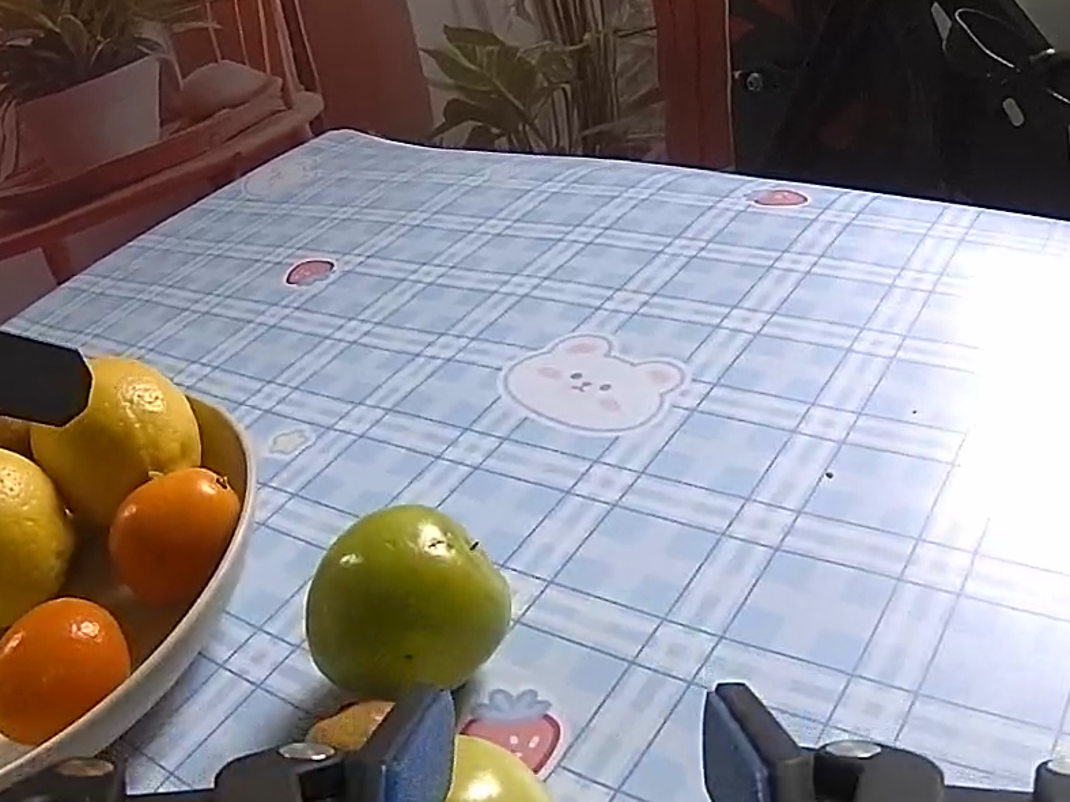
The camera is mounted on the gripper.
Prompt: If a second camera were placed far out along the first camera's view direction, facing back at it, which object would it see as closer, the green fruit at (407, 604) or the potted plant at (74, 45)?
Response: the potted plant

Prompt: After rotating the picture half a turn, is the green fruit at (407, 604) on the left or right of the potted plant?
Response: left

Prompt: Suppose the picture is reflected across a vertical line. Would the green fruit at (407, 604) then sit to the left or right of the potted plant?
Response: left

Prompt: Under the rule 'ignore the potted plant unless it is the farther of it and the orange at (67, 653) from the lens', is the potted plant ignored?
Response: no

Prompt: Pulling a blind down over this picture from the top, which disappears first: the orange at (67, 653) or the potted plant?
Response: the potted plant

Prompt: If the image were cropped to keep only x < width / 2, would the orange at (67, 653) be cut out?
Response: no

